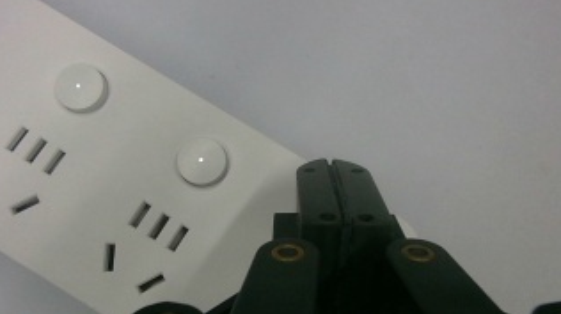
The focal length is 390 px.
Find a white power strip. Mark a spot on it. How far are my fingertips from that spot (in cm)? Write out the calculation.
Where the fingertips would meet: pixel (336, 218), depth: about 11.2 cm
White power strip: pixel (59, 201), depth: about 10.9 cm
Forward = object depth - fingertip depth = 10.9 - 11.2 = -0.3 cm
Right of the fingertips: about -7.9 cm
Down from the fingertips: about -0.5 cm
Distance = sqrt(forward^2 + right^2 + down^2) = sqrt((-0.3)^2 + (-7.9)^2 + (-0.5)^2) = 7.9 cm
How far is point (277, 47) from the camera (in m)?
0.152
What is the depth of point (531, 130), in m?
0.154
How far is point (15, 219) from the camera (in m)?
0.107
